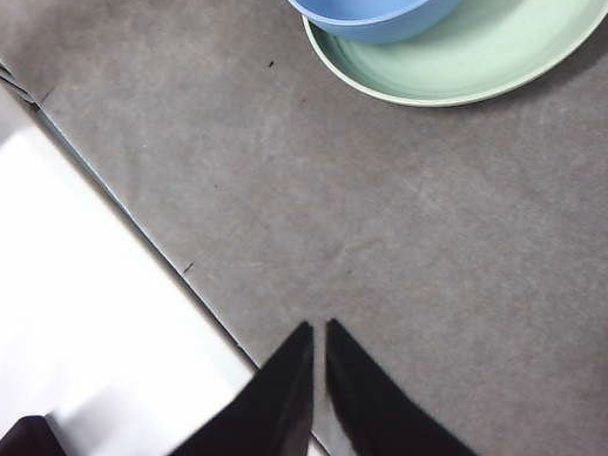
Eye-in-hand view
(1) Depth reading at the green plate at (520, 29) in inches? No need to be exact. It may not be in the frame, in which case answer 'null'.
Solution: 12
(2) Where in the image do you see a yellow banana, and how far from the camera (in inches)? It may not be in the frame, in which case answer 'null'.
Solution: null
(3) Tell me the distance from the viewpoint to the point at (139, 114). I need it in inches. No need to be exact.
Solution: 17
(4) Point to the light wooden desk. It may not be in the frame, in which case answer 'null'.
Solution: null
